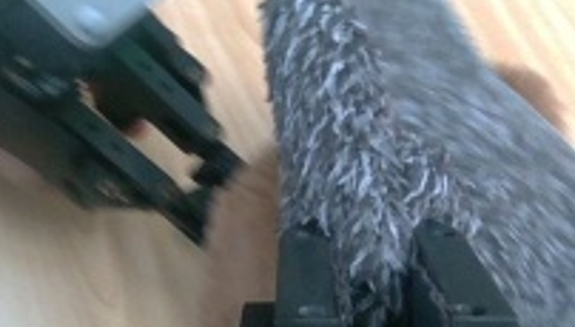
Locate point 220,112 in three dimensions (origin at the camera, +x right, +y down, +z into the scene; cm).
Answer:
(-3.5, -2.6, 33.1)

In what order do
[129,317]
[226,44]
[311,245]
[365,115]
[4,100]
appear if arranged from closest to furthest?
[311,245] → [365,115] → [4,100] → [129,317] → [226,44]

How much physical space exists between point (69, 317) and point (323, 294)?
228mm

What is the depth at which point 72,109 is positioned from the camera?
0.201 m

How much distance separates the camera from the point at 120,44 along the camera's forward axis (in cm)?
22.4

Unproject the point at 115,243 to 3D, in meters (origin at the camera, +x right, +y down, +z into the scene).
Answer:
(-0.082, 0.038, 0.295)

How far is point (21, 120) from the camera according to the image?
19.8 centimetres

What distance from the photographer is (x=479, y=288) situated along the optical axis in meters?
0.080

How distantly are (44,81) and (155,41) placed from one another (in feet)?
0.163

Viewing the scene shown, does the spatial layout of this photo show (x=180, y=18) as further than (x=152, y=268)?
Yes

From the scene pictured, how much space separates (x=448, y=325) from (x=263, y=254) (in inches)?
8.67

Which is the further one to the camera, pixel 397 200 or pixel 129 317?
pixel 129 317

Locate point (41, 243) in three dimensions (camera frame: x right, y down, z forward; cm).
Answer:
(-11.7, 3.8, 29.5)

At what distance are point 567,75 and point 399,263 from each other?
0.289 metres

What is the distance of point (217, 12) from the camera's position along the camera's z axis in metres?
0.366

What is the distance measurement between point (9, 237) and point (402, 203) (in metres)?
0.245

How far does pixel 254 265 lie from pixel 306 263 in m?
0.202

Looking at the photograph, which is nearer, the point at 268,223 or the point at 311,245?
the point at 311,245

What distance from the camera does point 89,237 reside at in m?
0.297

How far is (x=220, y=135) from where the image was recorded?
0.238m

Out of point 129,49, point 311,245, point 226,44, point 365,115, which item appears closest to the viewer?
point 311,245

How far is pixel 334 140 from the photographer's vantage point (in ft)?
0.389

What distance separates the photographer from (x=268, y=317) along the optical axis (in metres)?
0.088
